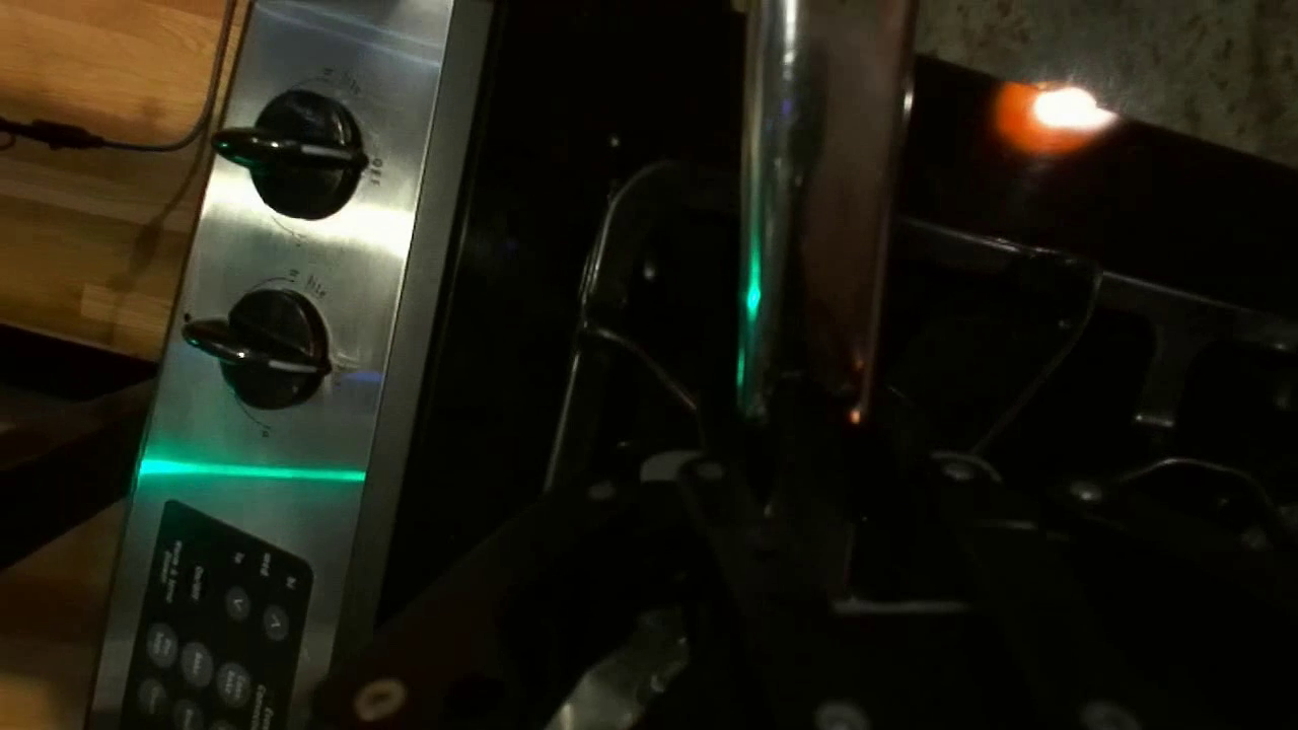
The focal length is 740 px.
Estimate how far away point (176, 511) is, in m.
0.315
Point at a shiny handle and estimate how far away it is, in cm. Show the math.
Pixel: (255, 148)
Opposite edges: (214, 149), (357, 149)
Span in the image = 357 - 214 = 143 px
Real span ~ 4.8 cm
Depth = focal length * real span / span in the image = 740 * 4.8 / 143 = 24.8 cm
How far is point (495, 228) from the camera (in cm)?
27.7
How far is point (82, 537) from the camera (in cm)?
116.8
